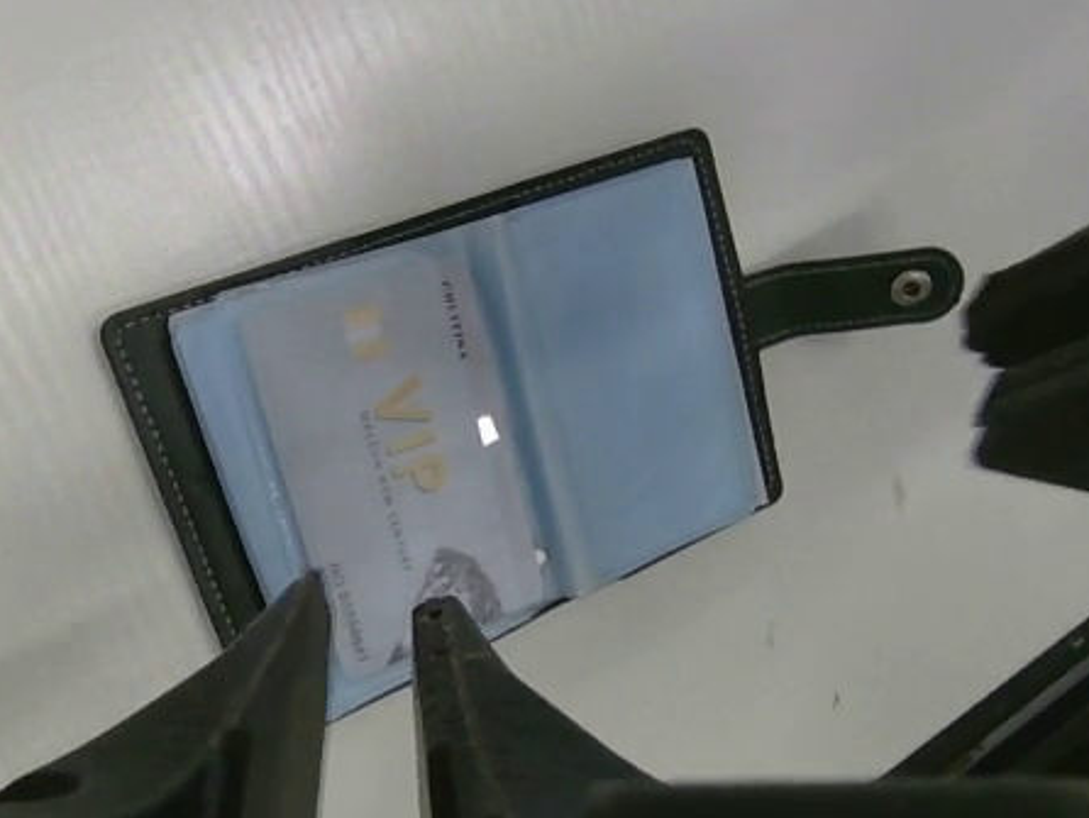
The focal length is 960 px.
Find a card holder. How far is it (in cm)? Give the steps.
Location: (492, 401)
Endpoints: (489, 195), (632, 569)
Size in the image = sqrt((632 - 489)^2 + (569 - 195)^2) = 400 px
True size ≈ 10.0 cm
Distance from the camera = focal length * true size / size in the image = 960 * 10.0 / 400 = 24.0 cm
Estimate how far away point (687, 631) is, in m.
0.27
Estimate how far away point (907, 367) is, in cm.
28.6
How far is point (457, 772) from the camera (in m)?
0.08
